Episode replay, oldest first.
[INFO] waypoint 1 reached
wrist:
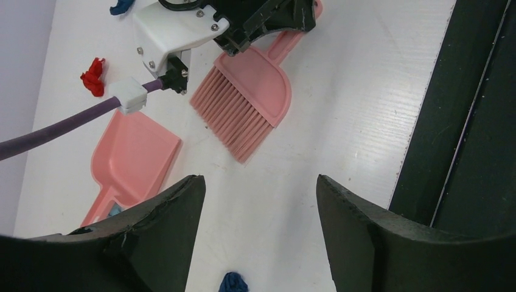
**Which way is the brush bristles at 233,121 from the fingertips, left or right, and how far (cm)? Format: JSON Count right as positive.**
{"right_cm": -3.4}

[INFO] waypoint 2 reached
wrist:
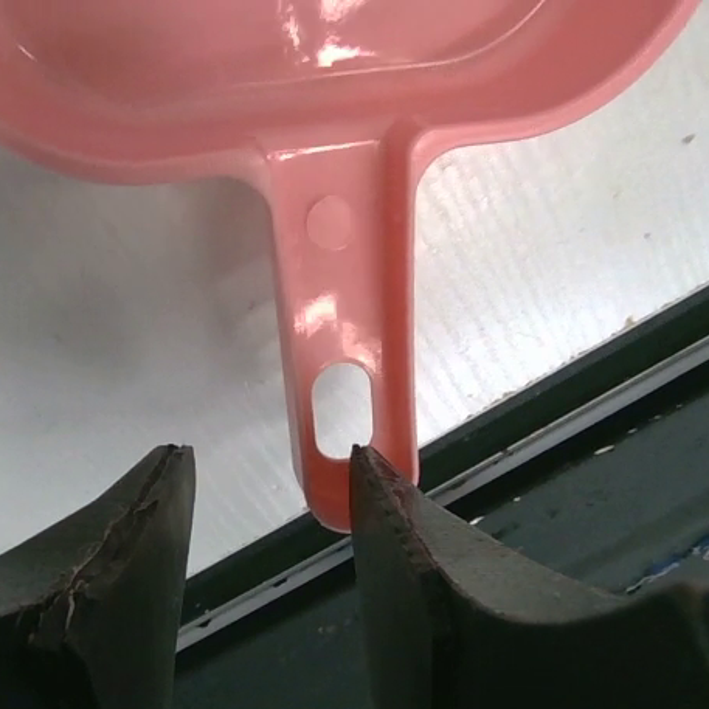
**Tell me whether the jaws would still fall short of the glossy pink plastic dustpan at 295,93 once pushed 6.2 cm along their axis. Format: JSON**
{"result": false}

